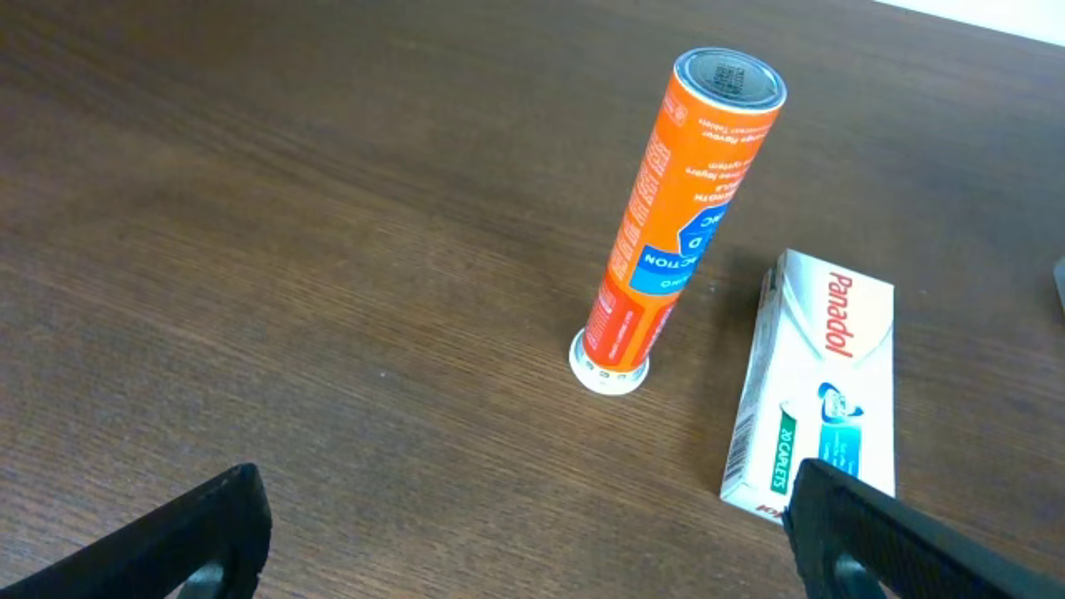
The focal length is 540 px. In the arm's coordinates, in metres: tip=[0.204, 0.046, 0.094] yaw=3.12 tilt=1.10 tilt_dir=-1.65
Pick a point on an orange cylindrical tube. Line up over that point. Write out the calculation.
Orange cylindrical tube: at (726, 92)
Where the gripper would land: (496, 590)
Error right in the image ≈ 0.044 m
Error up in the image ≈ 0.088 m
Image right, in the arm's axes = (cos(yaw), sin(yaw)) = (cos(3.12), sin(3.12)) = (-1.000, 0.022)
Image up, in the arm's axes = (-sin(yaw), cos(yaw)) = (-0.022, -1.000)
Move = error right × image right + error up × image up = 0.044 × (-1.000, 0.022) + 0.088 × (-0.022, -1.000) = (-0.046, -0.087) m
Goal = tip + move = (0.204, 0.046) + (-0.046, -0.087) = (0.158, -0.041) m
Distance to move = √((-0.046)² + (-0.087)²) = 0.098 m
Lined up before moving (within 0.02 m)? 0.098 ≥ 0.02, so no
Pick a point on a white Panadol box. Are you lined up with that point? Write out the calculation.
White Panadol box: at (816, 401)
Where the gripper would land: (496, 590)
Error right in the image ≈ 0.119 m
Error up in the image ≈ 0.063 m
Image right, in the arm's axes = (cos(yaw), sin(yaw)) = (cos(3.12), sin(3.12)) = (-1.000, 0.022)
Image up, in the arm's axes = (-sin(yaw), cos(yaw)) = (-0.022, -1.000)
Move = error right × image right + error up × image up = 0.119 × (-1.000, 0.022) + 0.063 × (-0.022, -1.000) = (-0.120, -0.060) m
Goal = tip + move = (0.204, 0.046) + (-0.120, -0.060) = (0.084, -0.014) m
Distance to move = √((-0.120)² + (-0.060)²) = 0.134 m
Lined up (within 0.02 m)? 0.134 ≥ 0.02, so no
